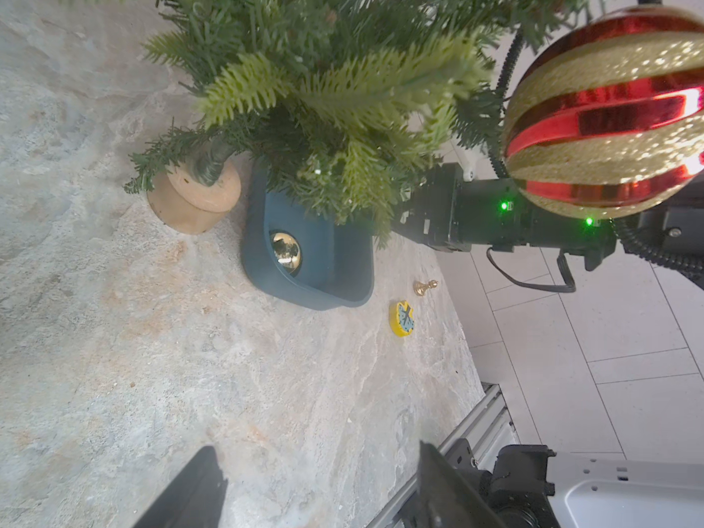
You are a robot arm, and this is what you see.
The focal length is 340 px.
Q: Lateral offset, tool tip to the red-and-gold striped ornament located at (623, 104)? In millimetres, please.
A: Probably 107 mm right.
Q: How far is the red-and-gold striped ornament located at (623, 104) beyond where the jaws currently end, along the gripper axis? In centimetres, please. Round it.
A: Close to 7 cm.
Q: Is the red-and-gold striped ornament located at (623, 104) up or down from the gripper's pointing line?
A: Move up.
